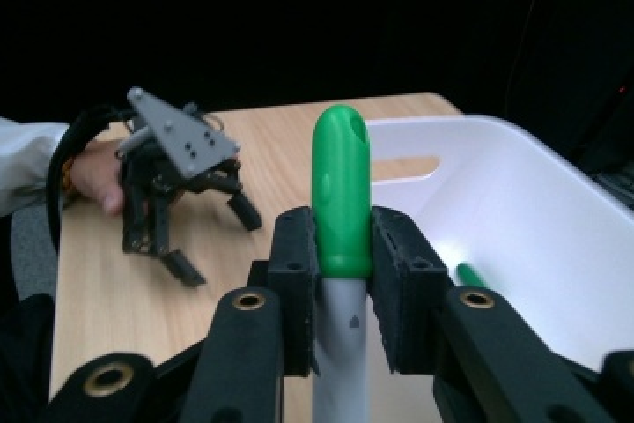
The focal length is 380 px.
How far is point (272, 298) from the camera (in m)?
0.069
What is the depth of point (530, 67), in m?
1.432
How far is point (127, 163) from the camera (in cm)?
31.4
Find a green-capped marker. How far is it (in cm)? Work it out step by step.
Position in the image: (340, 212)
Edges: (312, 192), (370, 192)
Size in the image = 370 - 312 = 58 px
True size ≈ 1.7 cm
Depth = focal length * true size / size in the image = 380 * 1.7 / 58 = 11.1 cm
